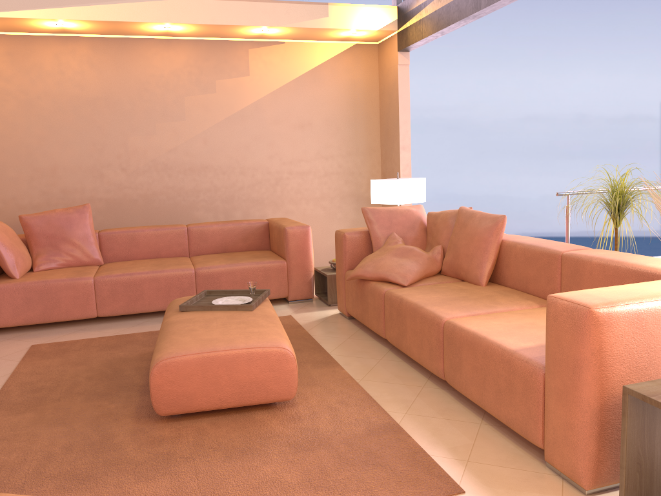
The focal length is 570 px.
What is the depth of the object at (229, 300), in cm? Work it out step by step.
Edge pixels: (212, 301), (252, 299)
True size ~ 24.1 cm
Size in pixels = sqrt((252 - 212)**2 + (301 - 299)**2) = 40 px
Distance = focal length * true size / size in pixels = 570 * 24.1 / 40 = 343.4 cm
